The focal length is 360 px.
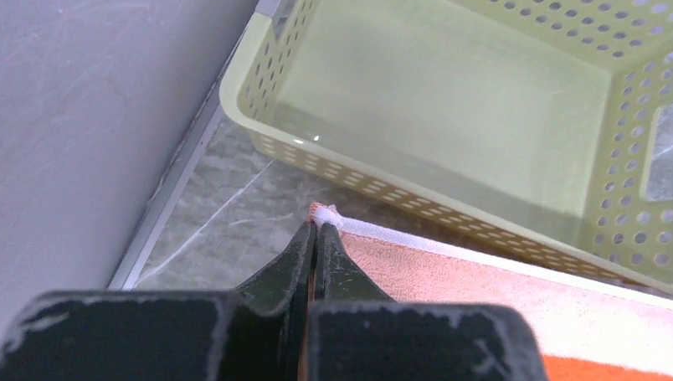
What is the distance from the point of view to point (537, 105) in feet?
1.004

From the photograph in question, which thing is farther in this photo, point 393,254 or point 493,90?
point 493,90

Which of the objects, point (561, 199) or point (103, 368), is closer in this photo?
point (103, 368)

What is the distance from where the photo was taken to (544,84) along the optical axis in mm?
310

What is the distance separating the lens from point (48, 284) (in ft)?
0.618

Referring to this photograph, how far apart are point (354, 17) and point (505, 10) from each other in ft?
0.416

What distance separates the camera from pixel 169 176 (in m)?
0.263

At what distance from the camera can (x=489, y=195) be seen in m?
0.289

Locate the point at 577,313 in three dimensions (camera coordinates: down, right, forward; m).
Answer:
(0.066, 0.129, 0.191)

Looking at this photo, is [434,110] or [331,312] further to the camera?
[434,110]

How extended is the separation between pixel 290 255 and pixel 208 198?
0.579 ft

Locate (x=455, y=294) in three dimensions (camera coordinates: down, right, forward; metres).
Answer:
(0.050, 0.058, 0.175)

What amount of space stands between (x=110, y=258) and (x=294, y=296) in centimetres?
22.2

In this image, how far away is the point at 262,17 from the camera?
20.6cm

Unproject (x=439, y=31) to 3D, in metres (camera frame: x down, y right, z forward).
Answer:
(-0.136, 0.089, 0.308)

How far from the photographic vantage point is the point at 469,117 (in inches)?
11.73

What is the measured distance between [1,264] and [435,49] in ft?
1.024

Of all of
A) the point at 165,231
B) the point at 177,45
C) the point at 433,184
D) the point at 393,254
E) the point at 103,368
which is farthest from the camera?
the point at 433,184

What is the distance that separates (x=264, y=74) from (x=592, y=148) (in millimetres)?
279

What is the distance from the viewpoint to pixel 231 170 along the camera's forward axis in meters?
0.268

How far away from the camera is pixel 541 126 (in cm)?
30.4

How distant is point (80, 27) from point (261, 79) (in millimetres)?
104

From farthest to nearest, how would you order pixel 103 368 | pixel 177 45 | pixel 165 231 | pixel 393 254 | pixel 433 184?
pixel 433 184 > pixel 165 231 > pixel 177 45 > pixel 393 254 > pixel 103 368
